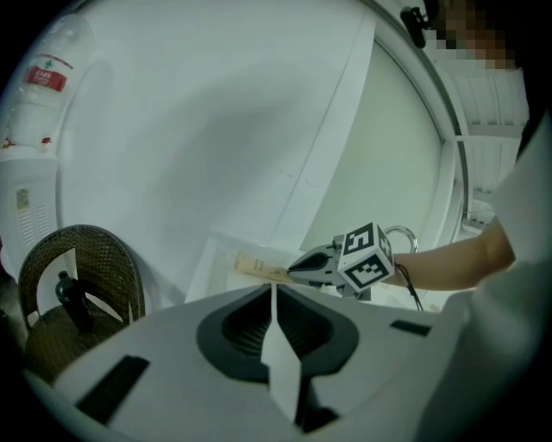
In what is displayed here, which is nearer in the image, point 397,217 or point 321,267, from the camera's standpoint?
point 321,267

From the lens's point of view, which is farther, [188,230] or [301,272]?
[188,230]

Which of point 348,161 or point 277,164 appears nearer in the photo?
point 277,164

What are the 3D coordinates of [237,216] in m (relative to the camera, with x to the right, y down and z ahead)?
(-0.097, -0.011, 0.320)

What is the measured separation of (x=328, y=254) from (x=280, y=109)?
14.24 inches

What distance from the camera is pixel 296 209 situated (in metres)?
0.350

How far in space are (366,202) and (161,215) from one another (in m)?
0.856

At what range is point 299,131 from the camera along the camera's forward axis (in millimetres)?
295

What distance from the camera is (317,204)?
1.181 feet

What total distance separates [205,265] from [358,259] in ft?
0.790

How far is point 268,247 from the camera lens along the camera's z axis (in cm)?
35.0

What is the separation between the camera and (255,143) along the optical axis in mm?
283

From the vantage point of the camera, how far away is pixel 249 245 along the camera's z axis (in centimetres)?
32.7

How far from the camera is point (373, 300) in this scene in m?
0.433

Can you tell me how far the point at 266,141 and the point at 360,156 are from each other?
20.09 inches

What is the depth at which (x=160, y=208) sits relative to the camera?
0.882 feet

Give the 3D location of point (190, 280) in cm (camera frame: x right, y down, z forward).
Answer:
(-26.1, 18.0, 33.3)

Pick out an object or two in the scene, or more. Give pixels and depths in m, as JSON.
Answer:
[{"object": "tan paper toothbrush packet", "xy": [256, 266], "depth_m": 0.268}]
